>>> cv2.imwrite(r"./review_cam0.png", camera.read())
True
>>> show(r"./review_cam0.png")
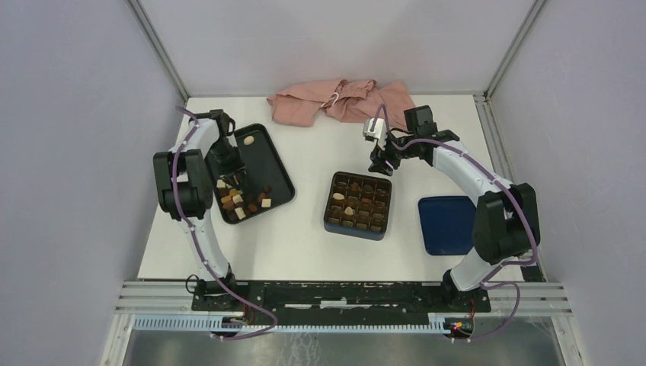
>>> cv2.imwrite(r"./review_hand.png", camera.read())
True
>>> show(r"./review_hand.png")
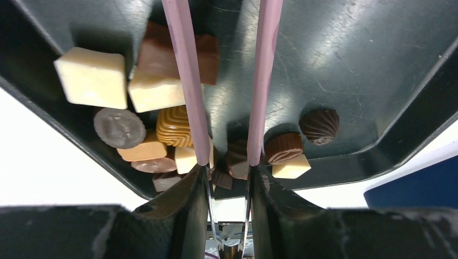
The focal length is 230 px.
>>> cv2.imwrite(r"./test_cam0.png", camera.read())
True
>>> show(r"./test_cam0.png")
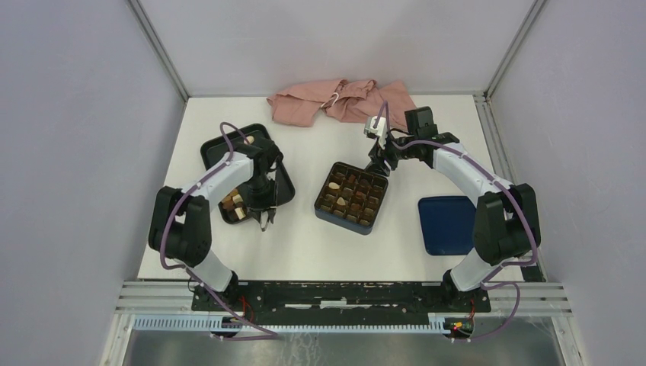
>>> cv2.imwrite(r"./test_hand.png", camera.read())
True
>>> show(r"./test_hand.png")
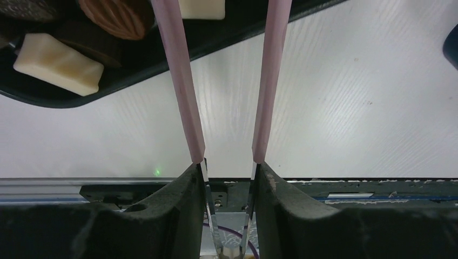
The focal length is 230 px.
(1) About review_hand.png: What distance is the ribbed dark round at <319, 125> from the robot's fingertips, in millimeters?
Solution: 71 millimeters
